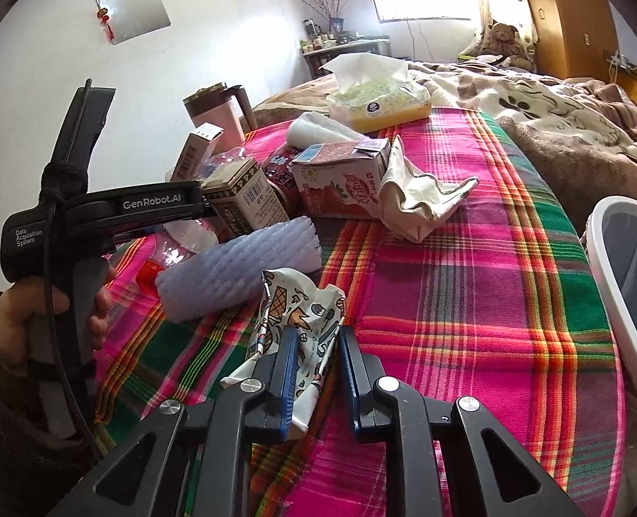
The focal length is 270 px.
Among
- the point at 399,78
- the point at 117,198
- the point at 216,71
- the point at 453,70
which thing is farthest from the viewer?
the point at 216,71

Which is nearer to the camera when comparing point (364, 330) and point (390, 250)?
point (364, 330)

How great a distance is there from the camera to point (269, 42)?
5.094 feet

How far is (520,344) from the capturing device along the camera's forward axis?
0.10 meters

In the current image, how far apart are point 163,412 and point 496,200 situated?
240 mm

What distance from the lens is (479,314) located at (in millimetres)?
121

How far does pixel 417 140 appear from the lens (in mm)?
279

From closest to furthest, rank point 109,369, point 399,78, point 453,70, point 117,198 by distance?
point 117,198
point 109,369
point 399,78
point 453,70

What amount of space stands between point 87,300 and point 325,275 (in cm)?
14.7

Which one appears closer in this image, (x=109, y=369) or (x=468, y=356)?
(x=468, y=356)

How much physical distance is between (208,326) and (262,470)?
0.10 meters

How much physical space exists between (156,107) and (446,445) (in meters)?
1.53

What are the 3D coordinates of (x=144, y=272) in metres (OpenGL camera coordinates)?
(-0.126, -0.009, -0.165)

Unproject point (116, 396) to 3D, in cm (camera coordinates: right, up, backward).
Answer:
(-14.8, -10.0, -13.3)

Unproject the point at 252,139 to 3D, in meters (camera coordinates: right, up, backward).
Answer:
(-0.125, 0.229, -0.465)

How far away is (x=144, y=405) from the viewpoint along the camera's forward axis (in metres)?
0.13

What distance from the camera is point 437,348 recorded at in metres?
0.12

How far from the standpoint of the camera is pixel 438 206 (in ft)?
0.48

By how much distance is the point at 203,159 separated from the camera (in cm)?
20.9

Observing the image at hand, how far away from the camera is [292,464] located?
0.09 meters

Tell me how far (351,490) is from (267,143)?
0.45 meters

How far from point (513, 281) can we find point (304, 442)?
0.14 m
